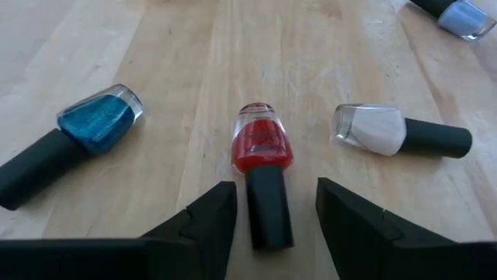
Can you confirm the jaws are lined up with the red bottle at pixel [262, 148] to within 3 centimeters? Yes.
